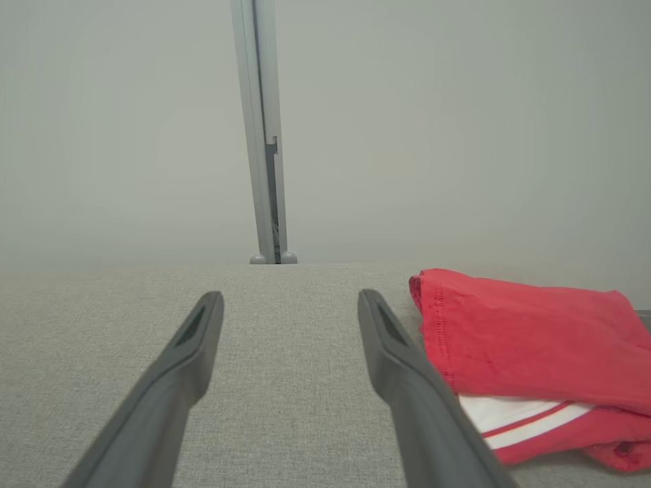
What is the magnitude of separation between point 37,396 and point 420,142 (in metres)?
0.71

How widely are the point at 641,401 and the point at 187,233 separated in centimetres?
76.6

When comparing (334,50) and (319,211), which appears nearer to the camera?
(334,50)

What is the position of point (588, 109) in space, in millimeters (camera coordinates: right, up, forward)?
(494, 253, 691)

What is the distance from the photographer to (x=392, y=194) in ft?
2.46

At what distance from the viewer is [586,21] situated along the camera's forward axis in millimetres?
632

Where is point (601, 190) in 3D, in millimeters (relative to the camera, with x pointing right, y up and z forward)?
(574, 109, 756)

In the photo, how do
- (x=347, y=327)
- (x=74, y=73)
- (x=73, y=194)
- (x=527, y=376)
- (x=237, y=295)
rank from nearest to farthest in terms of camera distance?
(x=527, y=376) → (x=347, y=327) → (x=237, y=295) → (x=74, y=73) → (x=73, y=194)

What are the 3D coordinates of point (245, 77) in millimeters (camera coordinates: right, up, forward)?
(-153, 316, 644)

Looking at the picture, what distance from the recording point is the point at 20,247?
2.455 ft

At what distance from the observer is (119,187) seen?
706 millimetres

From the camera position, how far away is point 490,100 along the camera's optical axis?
0.68 m

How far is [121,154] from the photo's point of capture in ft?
2.23

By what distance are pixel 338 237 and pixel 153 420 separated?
0.73m

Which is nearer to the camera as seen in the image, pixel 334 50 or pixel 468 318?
pixel 468 318

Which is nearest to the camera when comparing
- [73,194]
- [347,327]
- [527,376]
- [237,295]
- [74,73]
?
[527,376]

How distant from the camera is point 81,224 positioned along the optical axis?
2.407ft

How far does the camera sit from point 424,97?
26.52 inches

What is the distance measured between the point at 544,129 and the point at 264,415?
2.448 ft

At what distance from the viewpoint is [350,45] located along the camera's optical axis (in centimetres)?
63.4

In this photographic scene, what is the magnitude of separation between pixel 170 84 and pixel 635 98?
2.893ft

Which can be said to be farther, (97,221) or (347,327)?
(97,221)

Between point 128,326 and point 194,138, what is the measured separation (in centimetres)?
46.6
